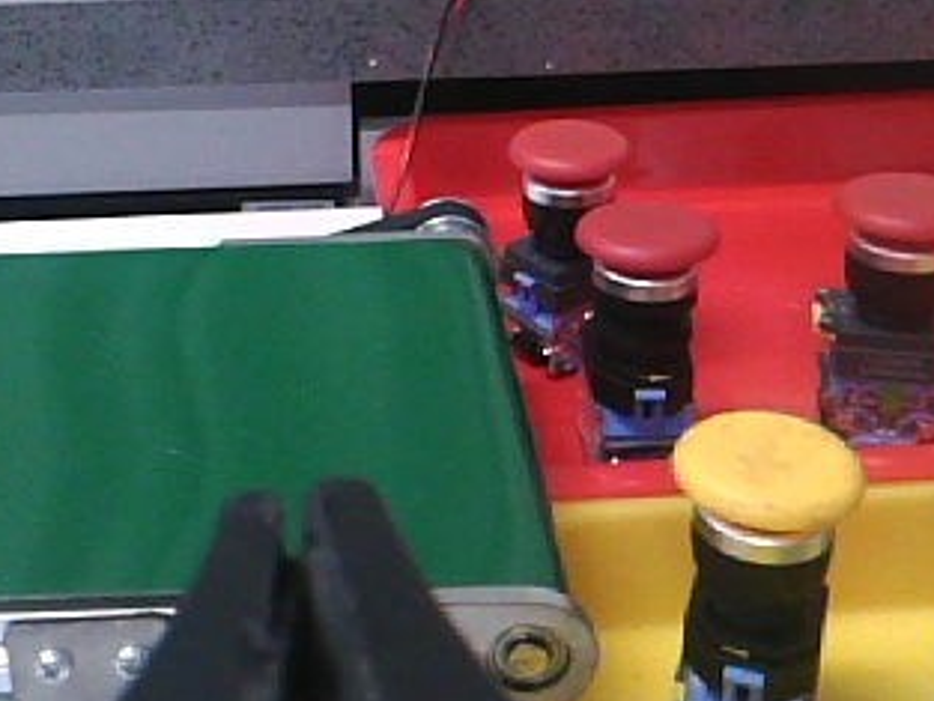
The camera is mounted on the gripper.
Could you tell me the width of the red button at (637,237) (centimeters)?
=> 3.7 cm
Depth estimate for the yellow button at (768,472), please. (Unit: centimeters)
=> 30.5 cm
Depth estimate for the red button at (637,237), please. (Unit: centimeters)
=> 39.9 cm
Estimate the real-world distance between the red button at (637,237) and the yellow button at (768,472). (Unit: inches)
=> 4.2 in
